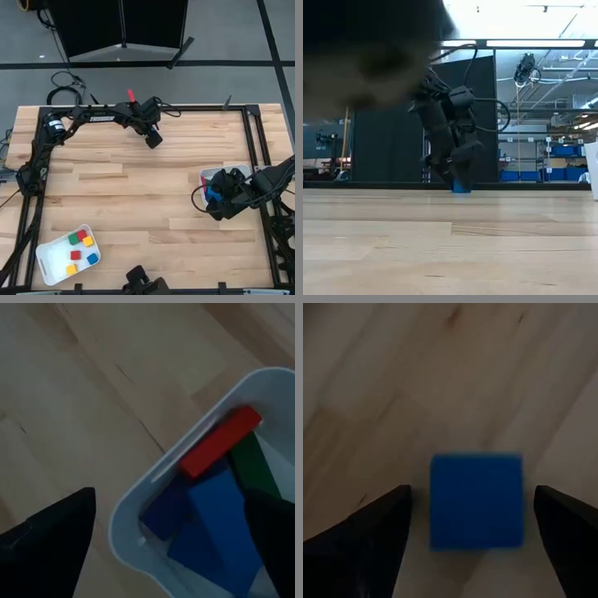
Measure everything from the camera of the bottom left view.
Distance from the fingertips to the red bar @ 220,440: 7.7 cm.
Distance from the fingertips to the white tray @ 127,499: 3.9 cm.
